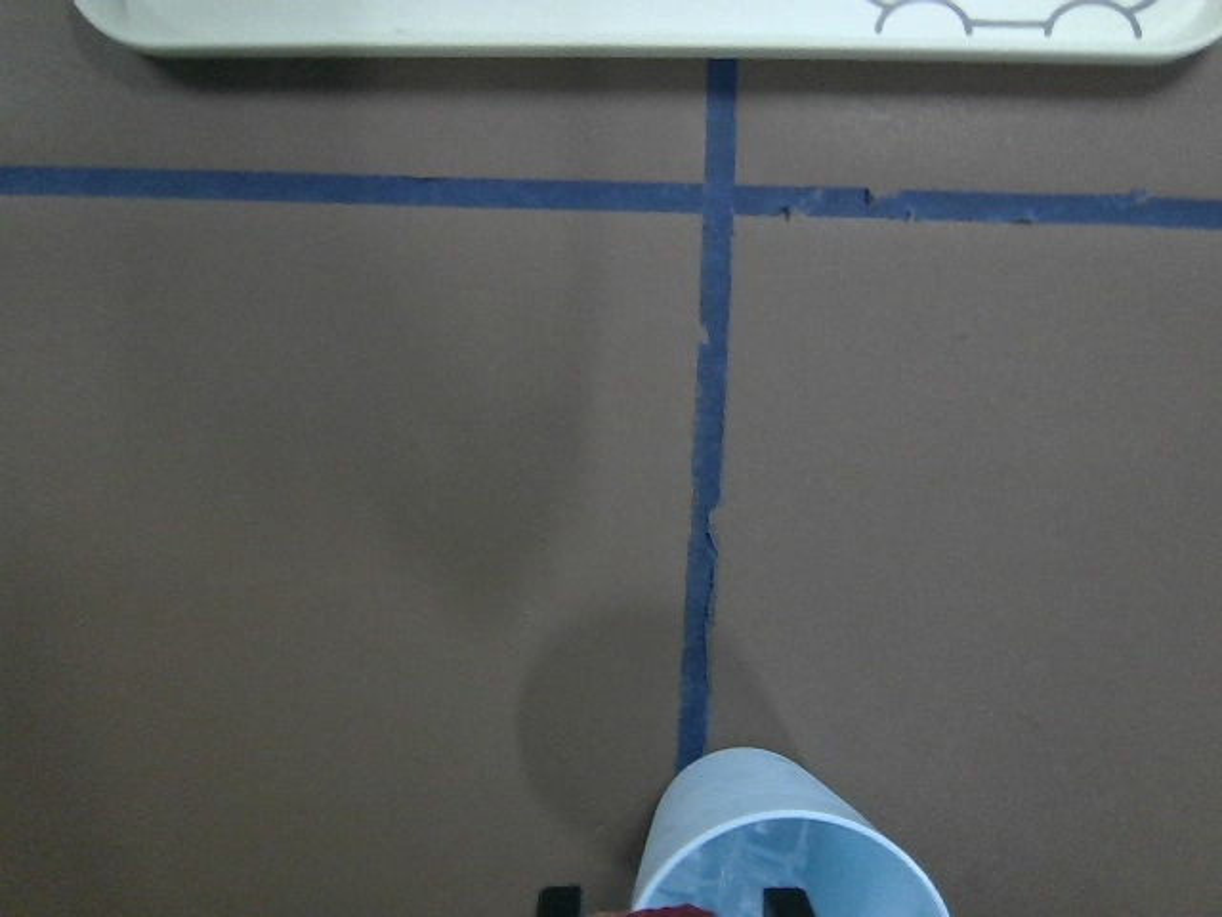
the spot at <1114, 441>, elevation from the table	0.0 inches
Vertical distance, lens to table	11.2 inches
